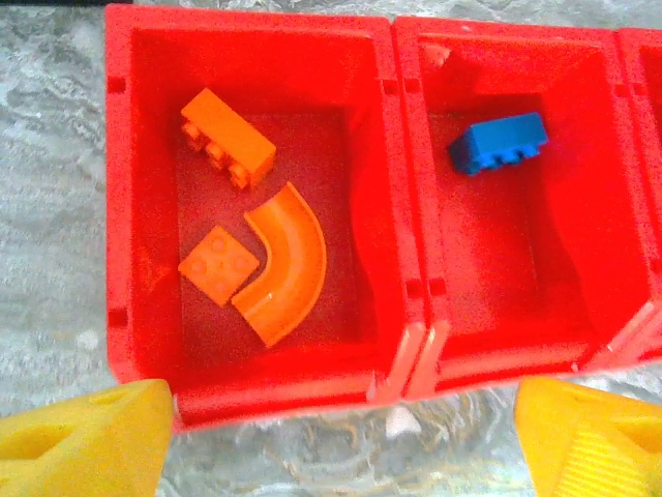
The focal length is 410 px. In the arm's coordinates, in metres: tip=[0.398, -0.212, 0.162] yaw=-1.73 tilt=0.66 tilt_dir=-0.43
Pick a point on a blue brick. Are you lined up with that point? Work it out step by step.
Blue brick: pixel (498, 143)
Where the gripper would land if lowered straight down: (294, 360)
Error right in the picture ≈ 0.114 m
Error up in the picture ≈ 0.122 m
Picture right, in the arm's axes = (cos(yaw), sin(yaw)) = (cos(-1.73), sin(-1.73)) = (-0.159, -0.987)
Picture up, in the arm's axes = (-sin(yaw), cos(yaw)) = (0.987, -0.159)
Move = error right × picture right + error up × picture up = 0.114 × (-0.159, -0.987) + 0.122 × (0.987, -0.159) = (0.102, -0.132) m
Goal = tip + move = (0.398, -0.212) + (0.102, -0.132) = (0.500, -0.344) m
Length of the move = √(0.102² + (-0.132)²) = 0.167 m
Lined up (within 0.02 m)? 0.167 ≥ 0.02, so no
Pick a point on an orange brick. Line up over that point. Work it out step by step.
Orange brick: pixel (228, 137)
Where the gripper would land if lowered straight down: (294, 360)
Error right in the picture ≈ -0.037 m
Error up in the picture ≈ 0.110 m
Picture right, in the arm's axes = (cos(yaw), sin(yaw)) = (cos(-1.73), sin(-1.73)) = (-0.159, -0.987)
Picture up, in the arm's axes = (-sin(yaw), cos(yaw)) = (0.987, -0.159)
Move = error right × picture right + error up × picture up = -0.037 × (-0.159, -0.987) + 0.110 × (0.987, -0.159) = (0.114, 0.019) m
Goal = tip + move = (0.398, -0.212) + (0.114, 0.019) = (0.512, -0.193) m
Length of the move = √(0.114² + 0.019²) = 0.116 m
Already lined up (within 0.02 m)? 0.116 ≥ 0.02, so no
